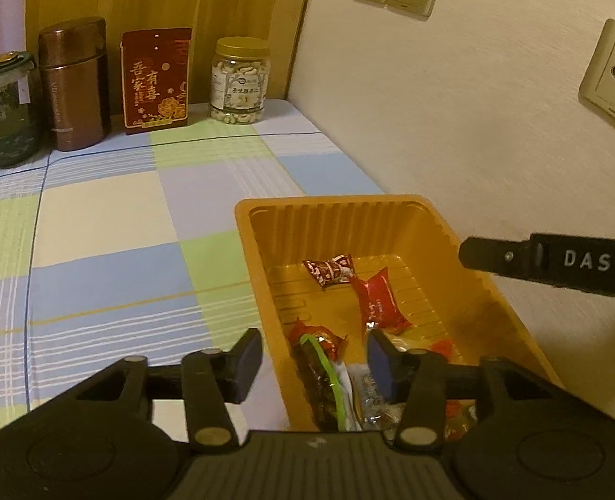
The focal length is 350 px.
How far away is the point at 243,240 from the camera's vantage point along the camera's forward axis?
28.1 centimetres

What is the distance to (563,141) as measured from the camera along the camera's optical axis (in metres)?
0.258

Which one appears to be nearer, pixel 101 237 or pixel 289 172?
pixel 101 237

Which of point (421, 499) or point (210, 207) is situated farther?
point (210, 207)

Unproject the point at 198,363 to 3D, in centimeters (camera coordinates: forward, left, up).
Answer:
(9.2, 3.1, -3.2)

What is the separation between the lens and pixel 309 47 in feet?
1.943

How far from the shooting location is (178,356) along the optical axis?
0.874ft

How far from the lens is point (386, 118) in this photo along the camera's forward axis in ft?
1.543

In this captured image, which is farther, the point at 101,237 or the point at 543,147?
the point at 101,237

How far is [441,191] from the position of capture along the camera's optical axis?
414 millimetres

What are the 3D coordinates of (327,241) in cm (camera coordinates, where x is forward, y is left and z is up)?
(36.2, -2.1, 0.9)

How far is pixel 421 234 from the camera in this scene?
1.224 ft

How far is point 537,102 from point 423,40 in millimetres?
178

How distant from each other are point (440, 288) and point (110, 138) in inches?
20.54

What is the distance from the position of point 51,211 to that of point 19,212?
52mm

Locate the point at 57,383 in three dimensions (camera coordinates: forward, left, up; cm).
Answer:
(21.9, 20.5, -10.8)

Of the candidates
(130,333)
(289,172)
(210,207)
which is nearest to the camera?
(130,333)

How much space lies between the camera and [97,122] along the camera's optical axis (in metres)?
0.452

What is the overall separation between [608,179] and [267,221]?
32.5 cm

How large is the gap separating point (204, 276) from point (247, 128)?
0.333 metres

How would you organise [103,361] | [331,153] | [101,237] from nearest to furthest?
[103,361] < [101,237] < [331,153]

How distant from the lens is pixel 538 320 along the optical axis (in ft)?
1.045

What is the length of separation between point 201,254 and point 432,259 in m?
0.242
